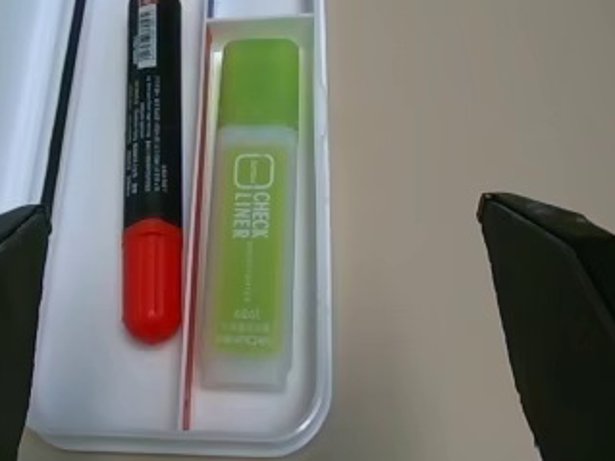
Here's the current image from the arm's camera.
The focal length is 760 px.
### what is distance of pixel column 610, row 224 to the camera
8.9 inches

### Tell me the distance between the camera and pixel column 280, row 41.
9.6 inches

### dist pixel column 280, row 41 to pixel column 205, row 72?
1.0 inches

### Pixel column 66, row 137 is how far from the camera?
9.2 inches

